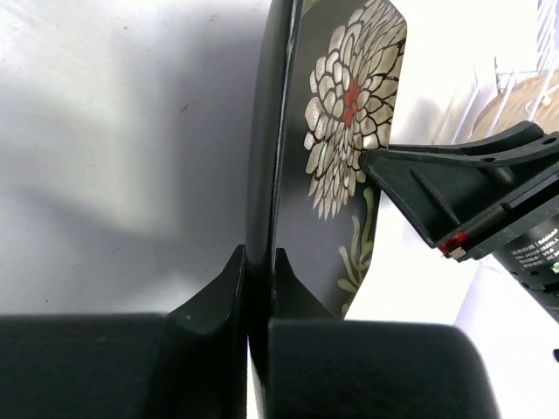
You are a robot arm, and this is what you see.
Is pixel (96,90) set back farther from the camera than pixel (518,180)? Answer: no
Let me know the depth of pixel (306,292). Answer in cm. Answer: 9.5 centimeters
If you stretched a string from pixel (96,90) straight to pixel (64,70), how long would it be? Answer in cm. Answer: 1.1 centimeters
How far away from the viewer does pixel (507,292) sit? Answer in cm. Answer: 75.5 centimeters
